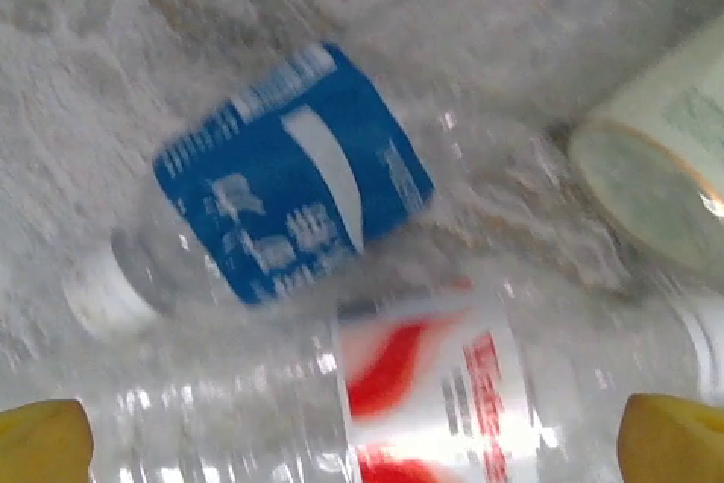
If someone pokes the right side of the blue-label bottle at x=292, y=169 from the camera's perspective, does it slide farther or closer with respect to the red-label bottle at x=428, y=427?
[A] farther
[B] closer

A

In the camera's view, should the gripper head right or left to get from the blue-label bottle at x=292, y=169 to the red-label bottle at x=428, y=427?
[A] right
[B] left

A

